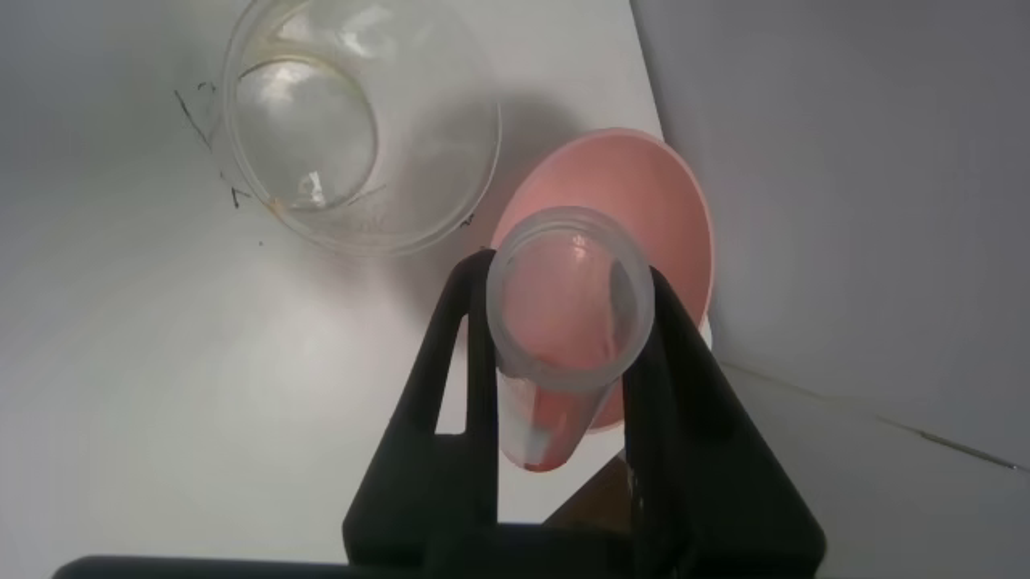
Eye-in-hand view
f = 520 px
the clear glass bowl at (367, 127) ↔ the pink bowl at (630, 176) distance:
13.6 cm
